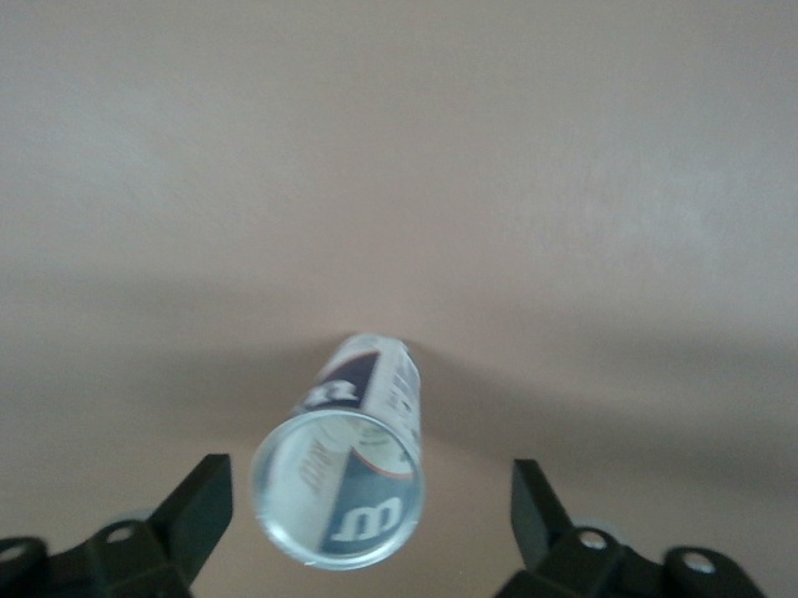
Along the line the hand is pointing, how far ahead of the fingertips does the can at [337, 472] lie?

approx. 8.7 cm

How far across, left or right, is the can at [337, 472] from the jaws?

2.4 cm to the left

